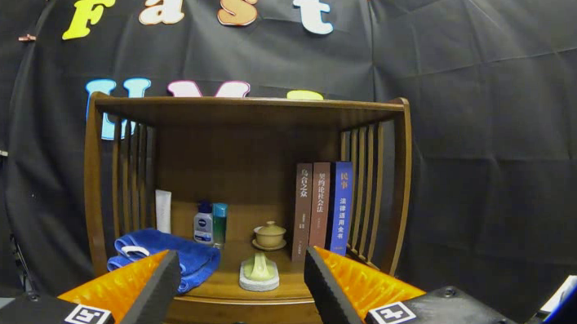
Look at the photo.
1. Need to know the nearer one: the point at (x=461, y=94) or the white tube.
white tube
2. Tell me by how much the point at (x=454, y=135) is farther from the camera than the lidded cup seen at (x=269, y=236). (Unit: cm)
24.8
